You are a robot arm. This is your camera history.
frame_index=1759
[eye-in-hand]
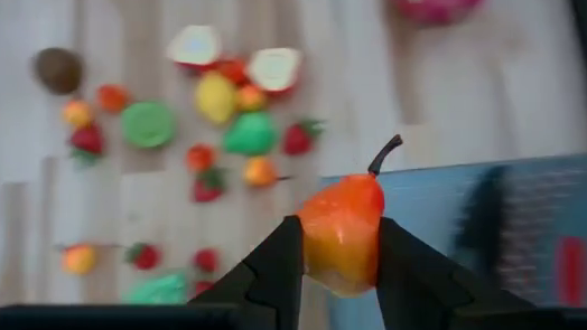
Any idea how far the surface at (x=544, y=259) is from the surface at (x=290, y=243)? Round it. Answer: approx 6 in
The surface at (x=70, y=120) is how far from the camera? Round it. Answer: Around 15 in.
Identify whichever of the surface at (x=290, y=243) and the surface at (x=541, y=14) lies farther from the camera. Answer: Farther: the surface at (x=541, y=14)
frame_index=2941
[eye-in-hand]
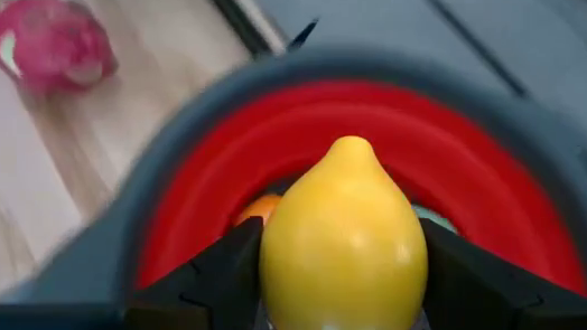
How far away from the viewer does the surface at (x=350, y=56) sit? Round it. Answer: 6 in, roughly.
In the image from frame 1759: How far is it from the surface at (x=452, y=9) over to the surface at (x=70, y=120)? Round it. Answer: Somewhere around 16 in.
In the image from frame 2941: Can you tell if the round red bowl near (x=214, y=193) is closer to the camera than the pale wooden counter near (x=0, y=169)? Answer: Yes
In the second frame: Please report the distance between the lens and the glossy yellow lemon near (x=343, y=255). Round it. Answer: Maybe 3 in.
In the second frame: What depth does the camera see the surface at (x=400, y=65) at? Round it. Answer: 7 in.
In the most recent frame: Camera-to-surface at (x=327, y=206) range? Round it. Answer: About 3 in.
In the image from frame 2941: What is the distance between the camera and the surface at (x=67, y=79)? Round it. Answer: It's 12 in away.
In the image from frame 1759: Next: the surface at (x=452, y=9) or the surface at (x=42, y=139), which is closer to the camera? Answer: The surface at (x=452, y=9) is nearer the lens.
